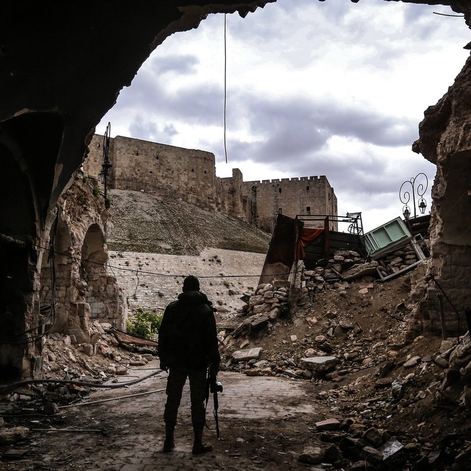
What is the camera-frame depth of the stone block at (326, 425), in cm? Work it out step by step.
Opposite edges: (315, 426), (341, 423)
Actual size across the line of sight ≈ 29.6 cm
Size in the image = √((341 − 315)² + (426 − 423)²) = 26 px
Focal length ≈ 470 px
Depth = focal length × actual size ÷ size in the image = 470 × 29.6 ÷ 26 = 535.1 cm
